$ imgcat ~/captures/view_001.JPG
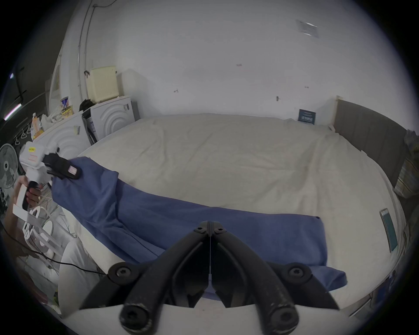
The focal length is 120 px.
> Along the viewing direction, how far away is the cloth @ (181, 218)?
~21 cm
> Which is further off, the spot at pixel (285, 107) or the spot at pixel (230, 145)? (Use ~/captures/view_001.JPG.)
the spot at pixel (285, 107)
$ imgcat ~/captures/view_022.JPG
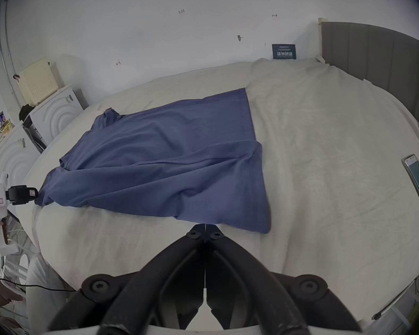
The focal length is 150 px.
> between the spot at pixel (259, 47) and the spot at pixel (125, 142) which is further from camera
the spot at pixel (259, 47)
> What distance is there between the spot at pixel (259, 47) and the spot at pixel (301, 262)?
~115 cm
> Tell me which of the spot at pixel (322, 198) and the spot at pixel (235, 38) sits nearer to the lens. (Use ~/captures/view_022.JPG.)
the spot at pixel (322, 198)
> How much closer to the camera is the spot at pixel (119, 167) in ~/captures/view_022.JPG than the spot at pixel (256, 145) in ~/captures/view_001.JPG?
22 cm
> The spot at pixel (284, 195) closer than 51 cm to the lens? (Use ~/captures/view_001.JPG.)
yep
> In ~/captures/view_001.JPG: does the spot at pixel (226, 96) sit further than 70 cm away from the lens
yep
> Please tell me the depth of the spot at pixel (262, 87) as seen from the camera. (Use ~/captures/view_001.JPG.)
~86 cm
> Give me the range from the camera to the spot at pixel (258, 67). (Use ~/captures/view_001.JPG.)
~77 cm
